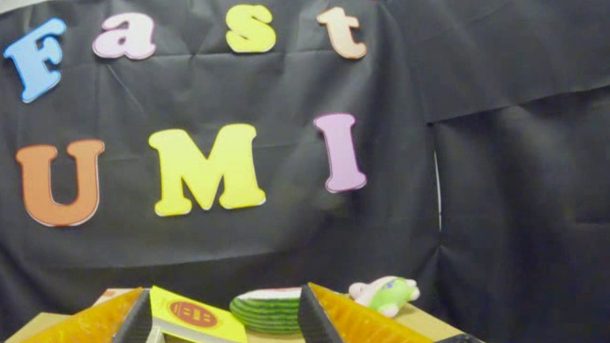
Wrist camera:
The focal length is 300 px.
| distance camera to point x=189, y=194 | 0.881 meters |
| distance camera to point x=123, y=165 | 0.808 meters |
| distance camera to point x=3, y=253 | 0.598 meters |
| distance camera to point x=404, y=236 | 1.108 meters |
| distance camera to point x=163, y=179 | 0.852 meters |
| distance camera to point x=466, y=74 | 0.955 meters |
